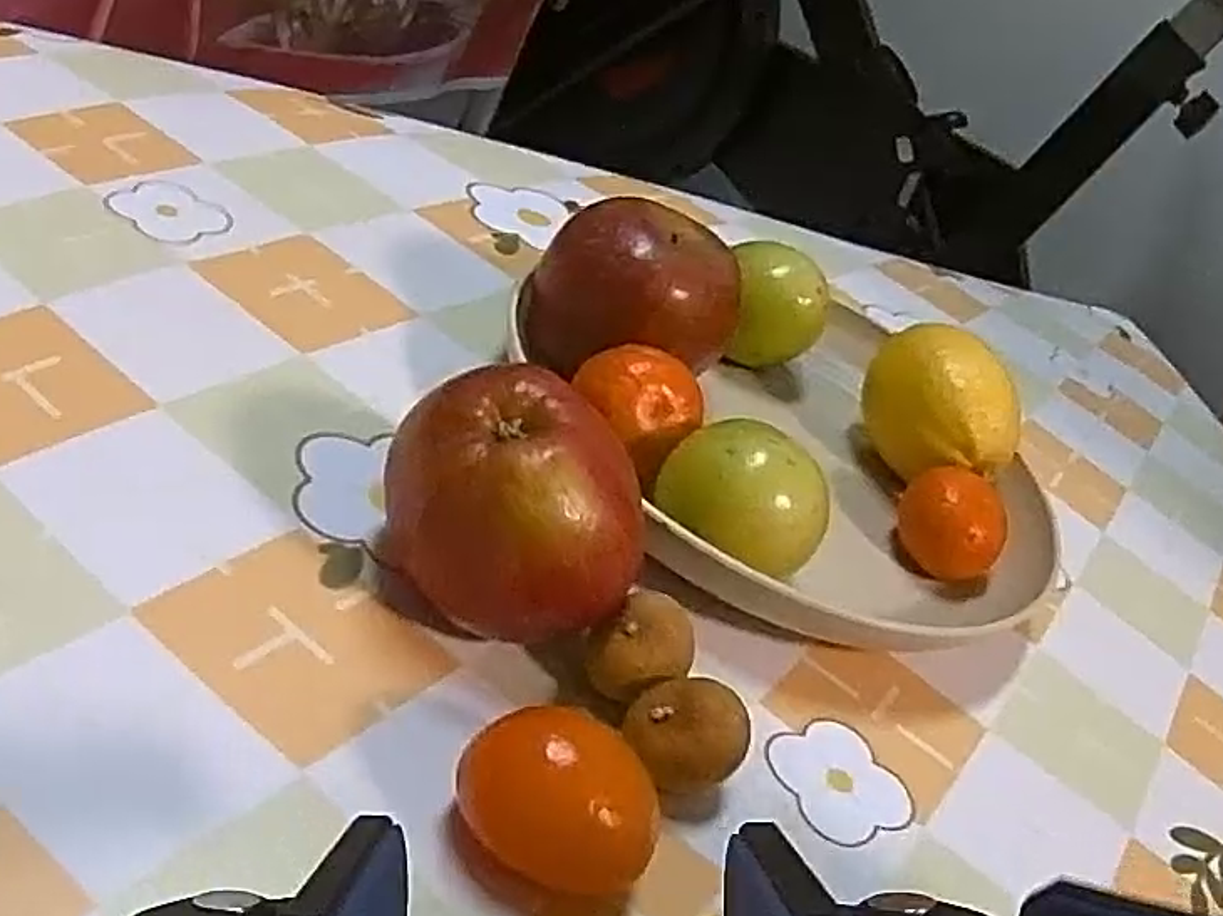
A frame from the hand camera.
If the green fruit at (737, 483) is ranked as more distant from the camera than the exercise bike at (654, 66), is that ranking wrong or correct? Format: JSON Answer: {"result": "wrong"}
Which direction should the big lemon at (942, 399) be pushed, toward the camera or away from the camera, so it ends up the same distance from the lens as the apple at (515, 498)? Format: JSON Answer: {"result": "toward the camera"}
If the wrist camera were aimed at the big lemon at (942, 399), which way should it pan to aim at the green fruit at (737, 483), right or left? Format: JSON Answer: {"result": "left"}
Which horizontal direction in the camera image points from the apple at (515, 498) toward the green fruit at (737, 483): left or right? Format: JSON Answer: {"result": "right"}
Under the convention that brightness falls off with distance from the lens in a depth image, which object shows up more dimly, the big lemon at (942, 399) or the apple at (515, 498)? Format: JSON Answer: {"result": "the big lemon"}
